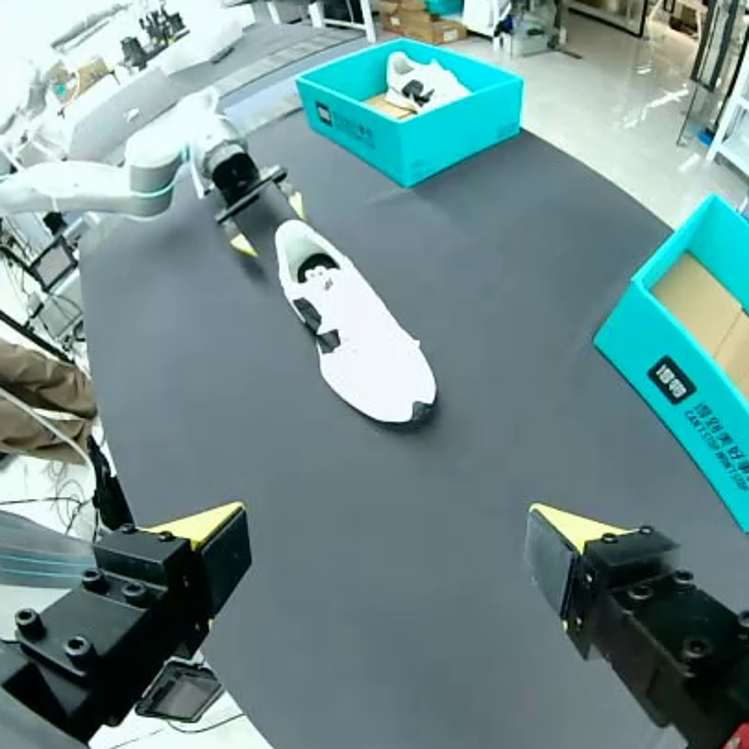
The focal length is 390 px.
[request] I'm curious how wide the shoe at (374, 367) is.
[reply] About 9.5 centimeters
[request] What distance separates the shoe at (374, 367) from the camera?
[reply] About 43.4 centimeters
